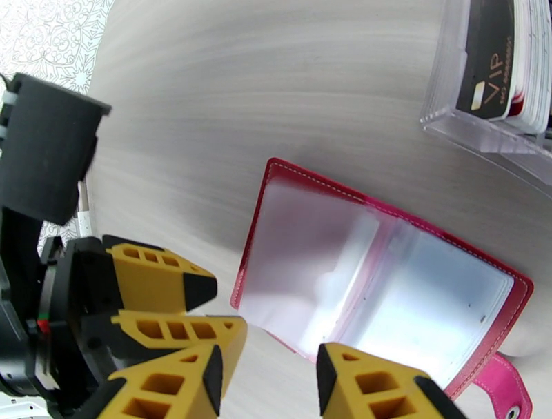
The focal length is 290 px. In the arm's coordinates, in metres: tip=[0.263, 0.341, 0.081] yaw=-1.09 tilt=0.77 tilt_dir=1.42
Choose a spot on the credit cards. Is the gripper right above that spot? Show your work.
Credit cards: at (493, 63)
Going straight down, the gripper lands at: (354, 303)
Offset right in the picture: about 0.070 m
Offset up in the picture: about 0.100 m
Picture right, in the arm's axes = (cos(yaw), sin(yaw)) = (cos(-1.09), sin(-1.09)) = (0.462, -0.887)
Picture up, in the arm's axes = (-sin(yaw), cos(yaw)) = (0.887, 0.462)
Move = offset right * picture right + offset up * picture up = 0.070 * (0.462, -0.887) + 0.100 * (0.887, 0.462) = (0.121, -0.016) m
New position = tip + move = (0.263, 0.341) + (0.121, -0.016) = (0.384, 0.325) m
Length of the move = sqrt(0.121^2 + (-0.016)^2) = 0.122 m
Lined up (within 0.02 m)? 0.122 >= 0.02, so no
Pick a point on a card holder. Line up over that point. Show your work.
Card holder: at (386, 289)
Going straight down, the gripper lands at: (354, 303)
Offset right in the picture: about 0.016 m
Offset up in the picture: about 0.010 m
Picture right, in the arm's axes = (cos(yaw), sin(yaw)) = (cos(-1.09), sin(-1.09)) = (0.462, -0.887)
Picture up, in the arm's axes = (-sin(yaw), cos(yaw)) = (0.887, 0.462)
Move = offset right * picture right + offset up * picture up = 0.016 * (0.462, -0.887) + 0.010 * (0.887, 0.462) = (0.016, -0.010) m
New position = tip + move = (0.263, 0.341) + (0.016, -0.010) = (0.279, 0.331) m
Length of the move = sqrt(0.016^2 + (-0.010)^2) = 0.019 m
Lined up already (within 0.02 m)? 0.019 < 0.02, so yes
